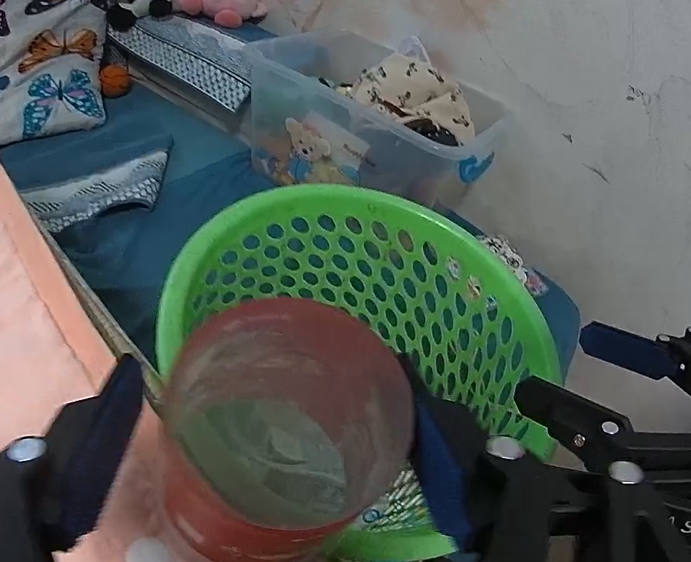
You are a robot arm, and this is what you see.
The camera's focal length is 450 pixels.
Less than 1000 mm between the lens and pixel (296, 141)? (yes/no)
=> Yes.
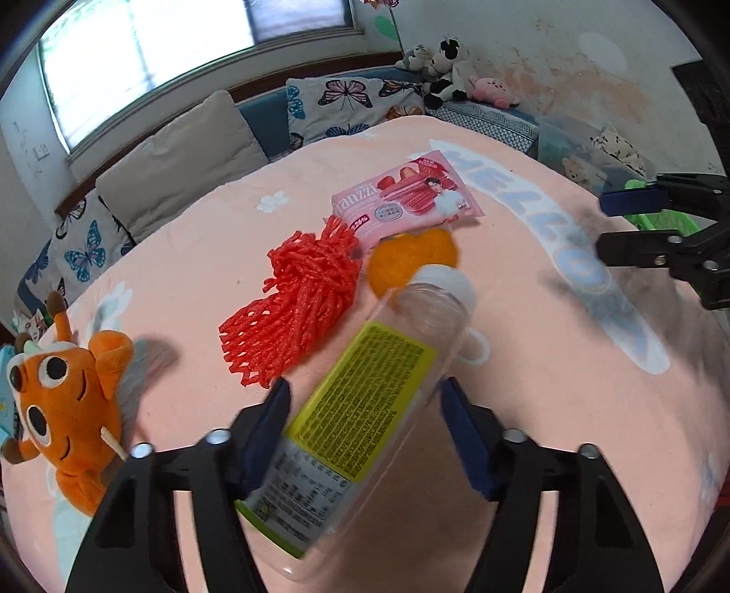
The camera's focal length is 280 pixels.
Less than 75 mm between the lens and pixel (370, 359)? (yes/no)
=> No.
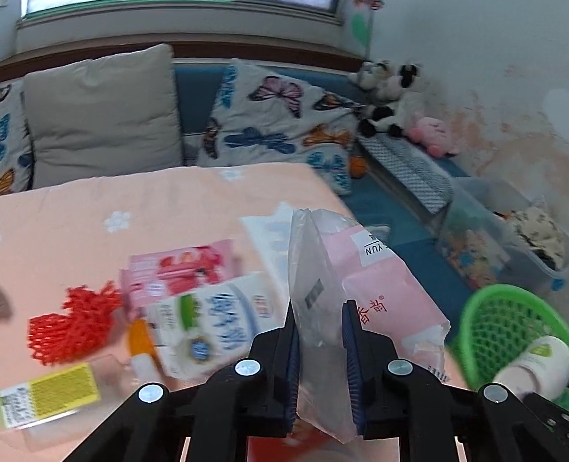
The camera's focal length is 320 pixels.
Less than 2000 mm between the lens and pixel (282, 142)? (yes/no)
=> Yes.
